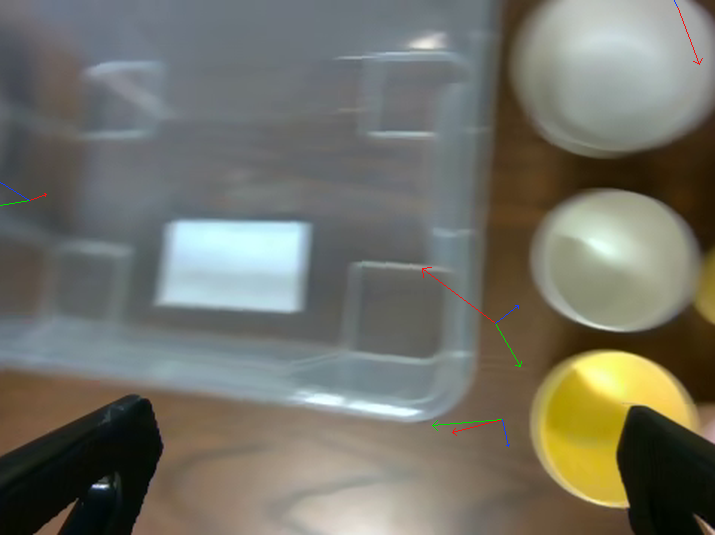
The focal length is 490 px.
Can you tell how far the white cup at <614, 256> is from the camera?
31.8 centimetres.

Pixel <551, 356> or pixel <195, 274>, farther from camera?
Pixel <195, 274>.

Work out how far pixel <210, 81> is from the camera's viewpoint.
42.9 centimetres.

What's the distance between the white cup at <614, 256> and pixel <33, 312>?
48.3 centimetres.

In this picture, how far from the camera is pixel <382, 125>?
38.1 centimetres.

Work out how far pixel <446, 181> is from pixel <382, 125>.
7.0 centimetres.

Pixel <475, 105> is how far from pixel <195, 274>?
26.2 centimetres.

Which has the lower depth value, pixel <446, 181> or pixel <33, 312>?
Pixel <446, 181>.

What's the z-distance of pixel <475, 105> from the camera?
36.4 centimetres.

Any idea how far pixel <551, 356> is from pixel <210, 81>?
36.1 centimetres.

